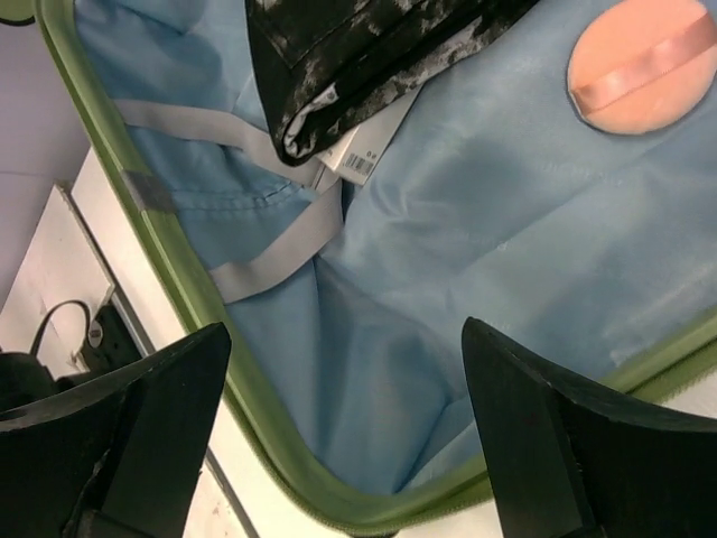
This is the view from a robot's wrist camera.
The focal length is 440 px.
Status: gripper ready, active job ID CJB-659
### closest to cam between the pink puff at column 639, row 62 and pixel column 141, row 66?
pink puff at column 639, row 62

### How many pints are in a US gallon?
Eight pints

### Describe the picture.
A gripper's two dark fingers hover over an open, green-edged case with a blue lining, holding a black patterned fabric item, a small white box, a round peach-pink puff and grey straps.

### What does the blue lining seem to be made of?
It seems to be made of a thin, smooth woven fabric.

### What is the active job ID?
The active job ID is CJB-659.

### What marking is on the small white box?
The small white box has a black barcode printed on it.

